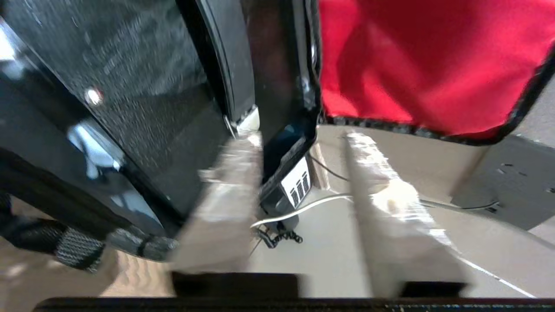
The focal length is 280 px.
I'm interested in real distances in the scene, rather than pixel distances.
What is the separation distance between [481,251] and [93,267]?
0.578m

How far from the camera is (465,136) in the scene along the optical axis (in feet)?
0.926

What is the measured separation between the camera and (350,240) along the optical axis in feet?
2.168

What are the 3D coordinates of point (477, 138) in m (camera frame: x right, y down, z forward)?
(0.198, -0.018, 0.275)

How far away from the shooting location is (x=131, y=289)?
390mm

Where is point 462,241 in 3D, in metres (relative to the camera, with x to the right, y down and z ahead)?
(0.323, 0.148, 0.484)

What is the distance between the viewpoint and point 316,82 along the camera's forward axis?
30.7 cm

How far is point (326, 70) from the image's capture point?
0.323 meters

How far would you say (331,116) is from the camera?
0.351m

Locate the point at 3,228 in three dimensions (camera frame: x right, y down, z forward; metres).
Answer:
(-0.241, 0.063, 0.242)

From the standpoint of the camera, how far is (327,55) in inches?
12.01

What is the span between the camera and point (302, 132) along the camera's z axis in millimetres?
329

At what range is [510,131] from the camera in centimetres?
25.3
